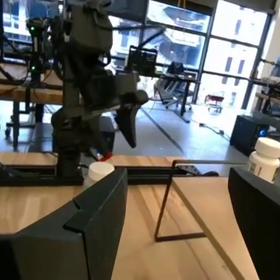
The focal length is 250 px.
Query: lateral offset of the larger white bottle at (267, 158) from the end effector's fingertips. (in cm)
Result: Right 16.1 cm.
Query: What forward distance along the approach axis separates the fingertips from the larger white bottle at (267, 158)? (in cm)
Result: 27.1 cm.
